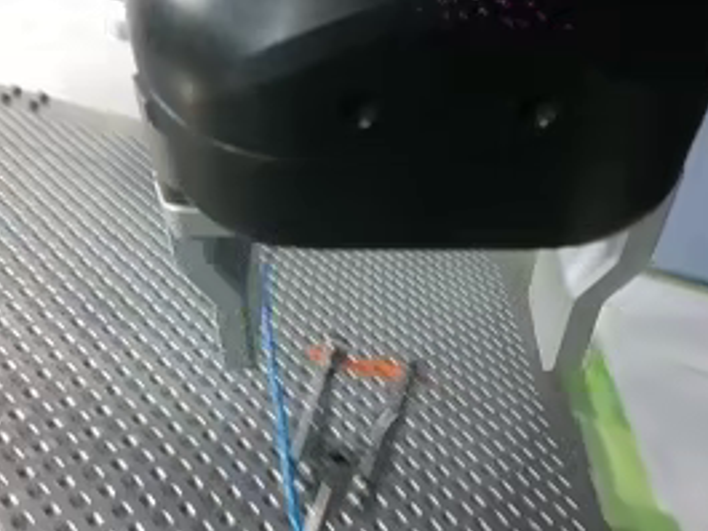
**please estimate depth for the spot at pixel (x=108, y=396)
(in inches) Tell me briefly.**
Along the camera's viewing axis, the spot at pixel (x=108, y=396) is 18.1 inches out.

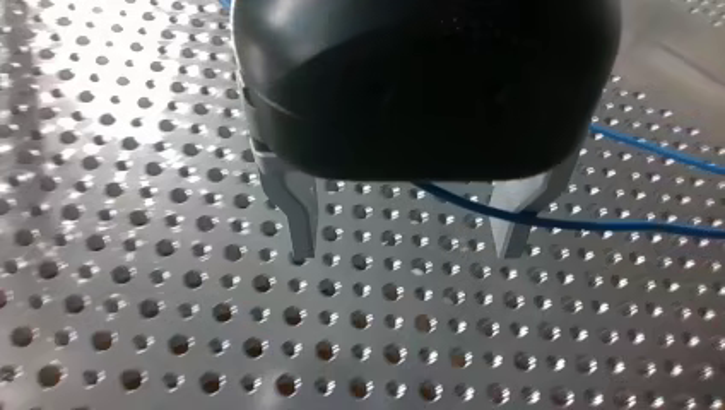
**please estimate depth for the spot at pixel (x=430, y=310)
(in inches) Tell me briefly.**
Along the camera's viewing axis, the spot at pixel (x=430, y=310) is 9.0 inches out.

